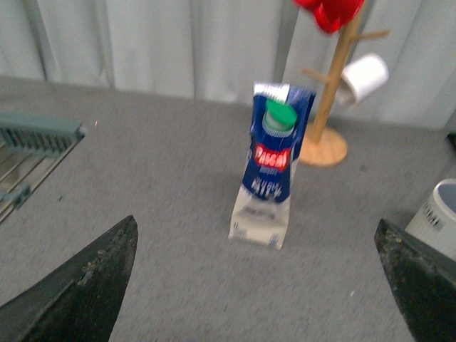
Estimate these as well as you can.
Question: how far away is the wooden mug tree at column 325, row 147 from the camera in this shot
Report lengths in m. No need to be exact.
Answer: 0.55 m

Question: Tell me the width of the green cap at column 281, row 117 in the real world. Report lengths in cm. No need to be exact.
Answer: 3 cm

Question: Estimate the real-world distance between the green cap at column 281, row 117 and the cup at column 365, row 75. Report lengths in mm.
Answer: 279 mm

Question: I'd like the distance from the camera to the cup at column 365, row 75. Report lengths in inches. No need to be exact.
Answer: 18 in

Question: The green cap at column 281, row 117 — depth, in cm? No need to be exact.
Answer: 27 cm

